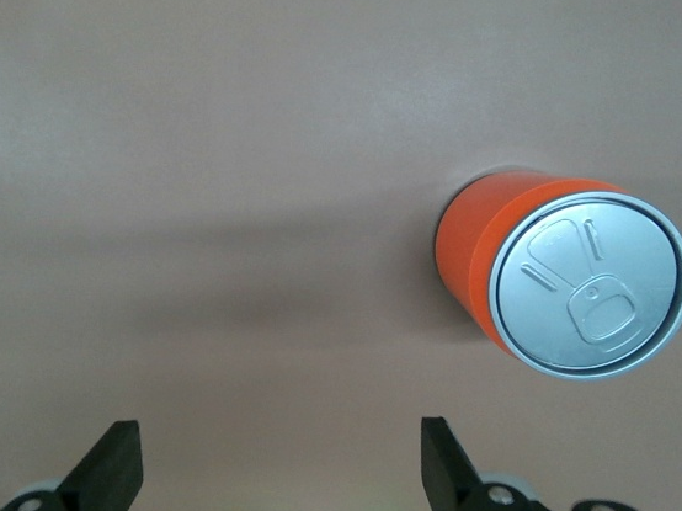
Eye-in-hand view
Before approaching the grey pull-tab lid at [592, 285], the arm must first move 24.7 centimeters right and 0.5 centimeters up.
